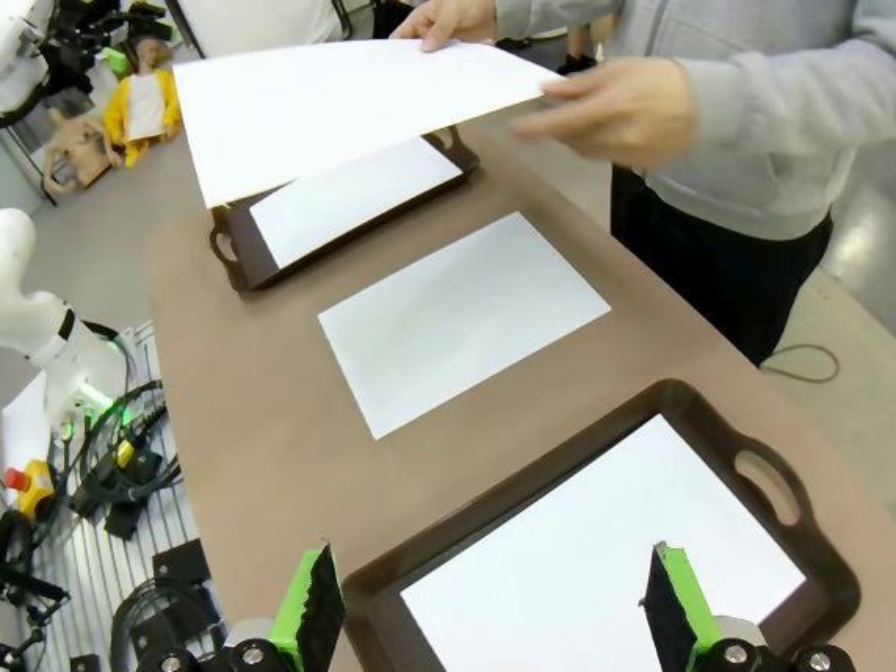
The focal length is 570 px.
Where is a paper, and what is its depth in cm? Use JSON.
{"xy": [476, 306], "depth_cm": 65.4}
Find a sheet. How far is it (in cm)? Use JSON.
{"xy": [320, 207], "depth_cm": 80.3}
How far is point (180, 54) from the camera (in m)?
3.158
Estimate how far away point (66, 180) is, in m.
3.077
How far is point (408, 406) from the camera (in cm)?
59.9
